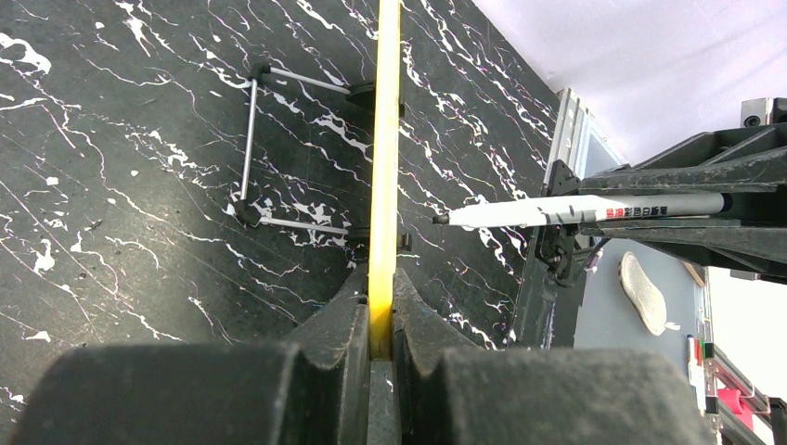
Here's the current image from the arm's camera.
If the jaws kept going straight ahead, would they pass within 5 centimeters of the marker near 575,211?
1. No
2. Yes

1

